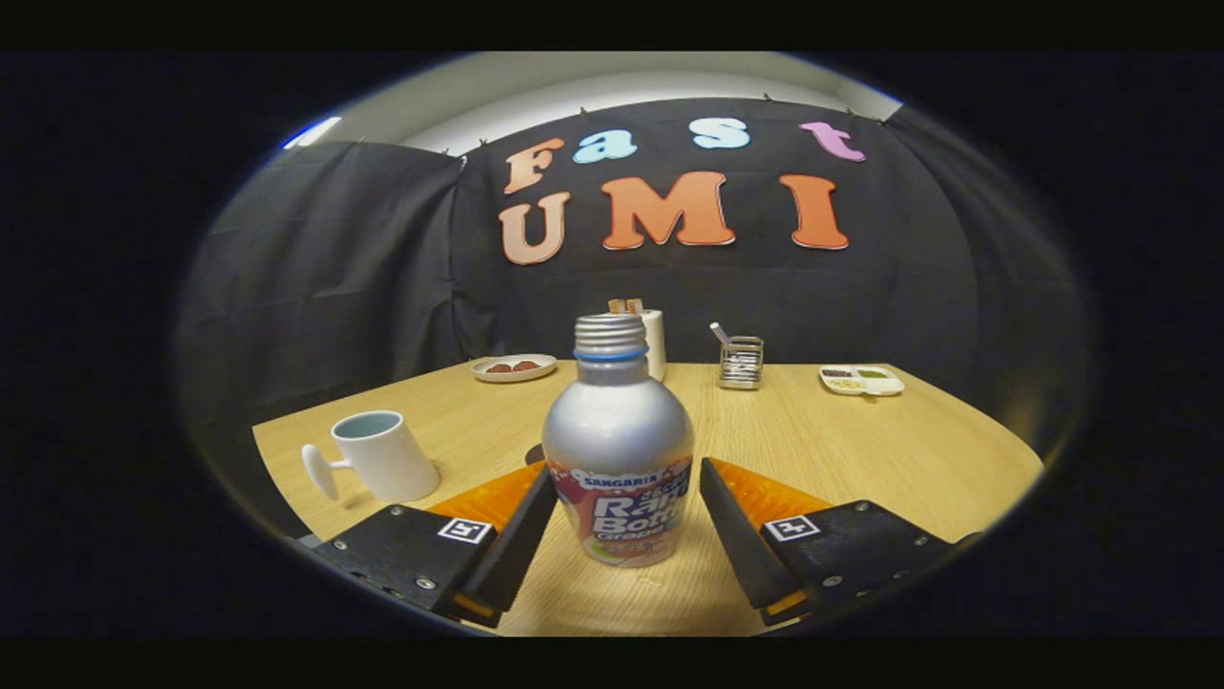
The white cup is at a depth of 21 centimeters.
distance from the white tray at (863, 380) to the wooden table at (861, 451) is roughly 31 centimeters
When the white tray and the bottle are compared by distance to the camera, the closer is the bottle.
From the viewpoint of this photo, the wooden table is 27 centimeters away.
The bottle measures 7 centimeters across.
